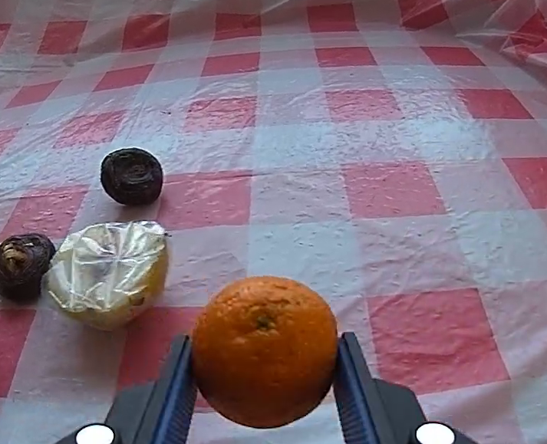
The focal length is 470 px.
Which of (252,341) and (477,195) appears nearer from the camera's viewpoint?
(252,341)

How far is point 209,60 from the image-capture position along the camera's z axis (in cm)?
47.6

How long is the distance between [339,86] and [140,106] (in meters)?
0.175

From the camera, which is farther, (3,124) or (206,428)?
(3,124)

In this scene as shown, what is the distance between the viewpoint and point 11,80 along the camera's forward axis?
0.496 metres

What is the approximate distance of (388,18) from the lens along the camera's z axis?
1.740 ft

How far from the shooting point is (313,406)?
0.109 meters

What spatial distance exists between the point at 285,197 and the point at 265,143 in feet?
0.213

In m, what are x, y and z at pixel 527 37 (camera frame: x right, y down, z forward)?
(0.264, -0.192, 0.415)

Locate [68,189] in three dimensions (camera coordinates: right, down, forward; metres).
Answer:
(-0.145, -0.023, 0.313)

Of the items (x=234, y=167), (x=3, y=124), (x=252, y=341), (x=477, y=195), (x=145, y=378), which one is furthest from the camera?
(x=3, y=124)

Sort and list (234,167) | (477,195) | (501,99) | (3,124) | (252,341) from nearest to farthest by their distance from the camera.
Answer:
1. (252,341)
2. (477,195)
3. (234,167)
4. (501,99)
5. (3,124)

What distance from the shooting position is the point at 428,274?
22.8 cm

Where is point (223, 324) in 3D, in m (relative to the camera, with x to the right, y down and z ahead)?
(-0.011, 0.023, 0.106)

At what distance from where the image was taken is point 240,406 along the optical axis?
10.4 cm

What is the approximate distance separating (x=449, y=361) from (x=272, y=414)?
0.375 feet

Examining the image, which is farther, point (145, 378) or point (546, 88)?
point (546, 88)

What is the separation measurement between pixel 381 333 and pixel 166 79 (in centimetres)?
34.5

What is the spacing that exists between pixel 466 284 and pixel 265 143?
0.174m

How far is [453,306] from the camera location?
0.212 meters

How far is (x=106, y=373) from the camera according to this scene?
198mm

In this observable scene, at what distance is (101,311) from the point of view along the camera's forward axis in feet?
0.627

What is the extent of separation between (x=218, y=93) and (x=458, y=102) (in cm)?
20.7
